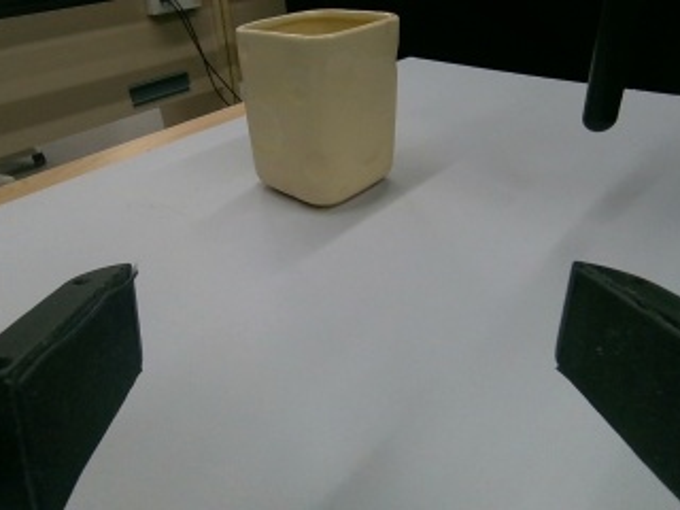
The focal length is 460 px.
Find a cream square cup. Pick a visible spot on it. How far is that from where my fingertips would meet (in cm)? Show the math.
Where the fingertips would meet: pixel (337, 285), depth: about 11.4 cm
Cream square cup: pixel (321, 100), depth: about 26.4 cm
Forward = object depth - fingertip depth = 26.4 - 11.4 = 15.0 cm
Right of the fingertips: about 0.4 cm
Down from the fingertips: about -9.6 cm
Total distance = sqrt(forward^2 + right^2 + down^2) = sqrt(15.0^2 + 0.4^2 + (-9.6)^2) = 17.8 cm
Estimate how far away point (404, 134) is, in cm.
41.1
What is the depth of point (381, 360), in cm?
20.3
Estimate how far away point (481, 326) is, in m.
0.215
